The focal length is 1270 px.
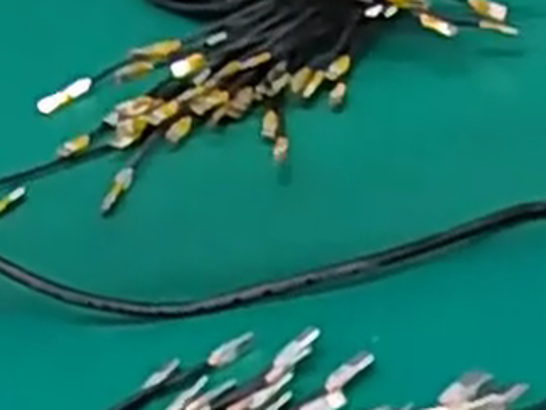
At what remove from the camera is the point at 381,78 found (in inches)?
29.85

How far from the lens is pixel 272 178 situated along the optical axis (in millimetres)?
689

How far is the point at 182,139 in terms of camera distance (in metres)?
0.738

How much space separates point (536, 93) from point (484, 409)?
0.302 meters

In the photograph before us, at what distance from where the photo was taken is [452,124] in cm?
72.2

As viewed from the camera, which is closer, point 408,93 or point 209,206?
point 209,206

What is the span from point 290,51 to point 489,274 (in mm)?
264

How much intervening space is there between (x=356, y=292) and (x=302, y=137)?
162mm

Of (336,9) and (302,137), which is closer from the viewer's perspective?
(302,137)

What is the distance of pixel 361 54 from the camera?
781 millimetres

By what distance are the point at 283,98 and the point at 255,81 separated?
22 mm

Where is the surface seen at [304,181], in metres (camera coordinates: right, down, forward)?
(0.017, -0.013, 0.683)

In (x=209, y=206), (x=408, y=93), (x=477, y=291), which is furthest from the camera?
(x=408, y=93)

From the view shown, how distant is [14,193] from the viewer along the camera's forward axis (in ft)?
2.376

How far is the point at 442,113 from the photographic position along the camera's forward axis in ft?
2.387

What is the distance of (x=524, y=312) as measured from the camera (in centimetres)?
55.8

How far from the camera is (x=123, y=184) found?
0.706 meters

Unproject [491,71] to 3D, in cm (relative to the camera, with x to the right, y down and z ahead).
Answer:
(13.0, -8.0, 75.6)

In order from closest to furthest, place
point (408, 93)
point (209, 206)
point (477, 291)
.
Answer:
point (477, 291)
point (209, 206)
point (408, 93)

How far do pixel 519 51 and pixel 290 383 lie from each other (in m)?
0.322

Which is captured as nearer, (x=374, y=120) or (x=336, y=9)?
(x=374, y=120)

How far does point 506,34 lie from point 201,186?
21.5cm

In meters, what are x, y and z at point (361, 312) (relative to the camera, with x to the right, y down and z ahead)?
(0.039, 0.048, 0.565)
